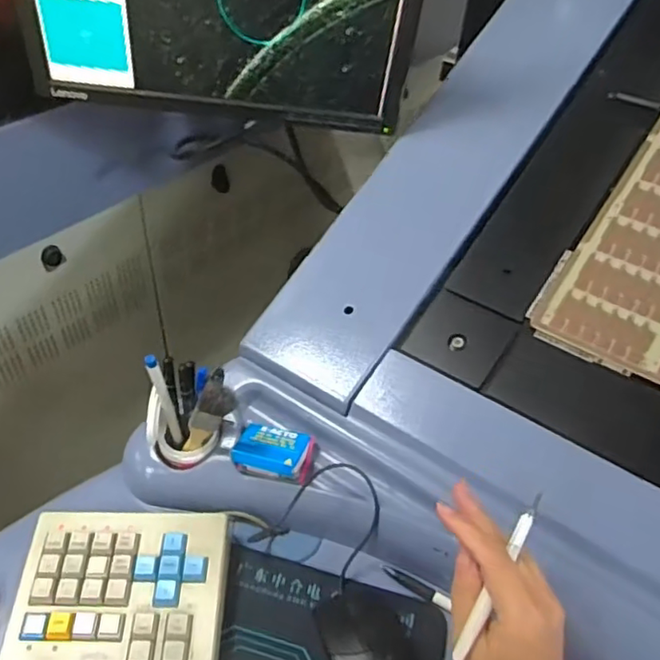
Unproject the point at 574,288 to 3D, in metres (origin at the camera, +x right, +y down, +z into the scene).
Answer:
(0.210, -0.034, 0.549)

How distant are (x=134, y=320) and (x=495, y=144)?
27.71 inches

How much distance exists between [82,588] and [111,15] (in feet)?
1.701

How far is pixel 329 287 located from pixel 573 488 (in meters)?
0.281

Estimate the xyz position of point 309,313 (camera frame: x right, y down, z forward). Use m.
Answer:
(-0.020, -0.015, 0.586)

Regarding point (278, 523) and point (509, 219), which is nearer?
point (278, 523)

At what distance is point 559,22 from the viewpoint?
703 millimetres

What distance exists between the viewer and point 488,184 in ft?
1.998

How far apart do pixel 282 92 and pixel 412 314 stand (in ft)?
0.896

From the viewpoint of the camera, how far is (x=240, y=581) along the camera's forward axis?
1.586 ft

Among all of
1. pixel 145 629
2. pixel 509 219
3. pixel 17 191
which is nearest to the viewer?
pixel 145 629

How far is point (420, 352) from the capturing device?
0.549 m

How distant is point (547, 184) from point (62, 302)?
0.708 m

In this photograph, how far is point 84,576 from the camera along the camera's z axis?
1.481 feet

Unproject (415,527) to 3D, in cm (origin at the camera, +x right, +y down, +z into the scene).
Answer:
(6.9, 16.2, 49.3)

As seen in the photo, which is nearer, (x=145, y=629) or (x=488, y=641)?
(x=488, y=641)

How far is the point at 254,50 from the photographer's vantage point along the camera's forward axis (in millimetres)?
617

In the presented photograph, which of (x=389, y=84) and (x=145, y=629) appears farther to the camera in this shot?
(x=389, y=84)

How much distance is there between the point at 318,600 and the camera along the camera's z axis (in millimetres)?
477

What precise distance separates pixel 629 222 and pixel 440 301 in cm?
18.0

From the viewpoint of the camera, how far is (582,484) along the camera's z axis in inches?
20.72

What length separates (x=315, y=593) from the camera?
48.3cm

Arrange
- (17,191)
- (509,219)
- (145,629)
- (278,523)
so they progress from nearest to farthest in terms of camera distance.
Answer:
(145,629)
(278,523)
(509,219)
(17,191)
